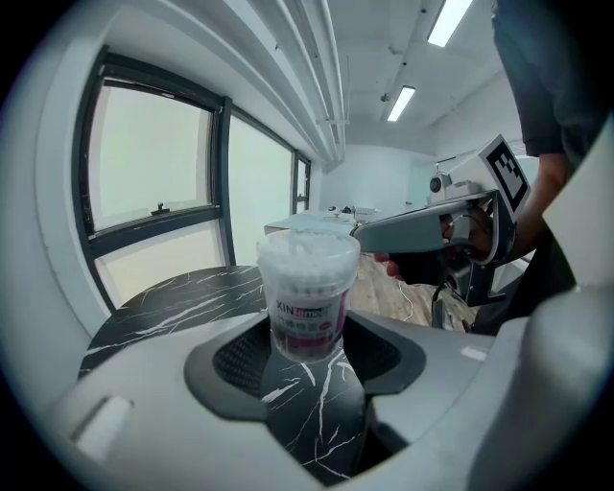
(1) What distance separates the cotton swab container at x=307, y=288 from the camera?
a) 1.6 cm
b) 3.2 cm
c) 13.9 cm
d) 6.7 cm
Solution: d
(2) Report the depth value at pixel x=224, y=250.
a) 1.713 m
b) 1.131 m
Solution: b
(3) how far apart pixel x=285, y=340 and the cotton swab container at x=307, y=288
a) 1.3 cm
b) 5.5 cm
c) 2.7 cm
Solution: b
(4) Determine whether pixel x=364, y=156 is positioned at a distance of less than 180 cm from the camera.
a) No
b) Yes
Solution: a
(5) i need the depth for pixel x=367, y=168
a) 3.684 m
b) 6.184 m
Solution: a
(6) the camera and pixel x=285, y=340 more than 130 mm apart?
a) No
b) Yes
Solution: a
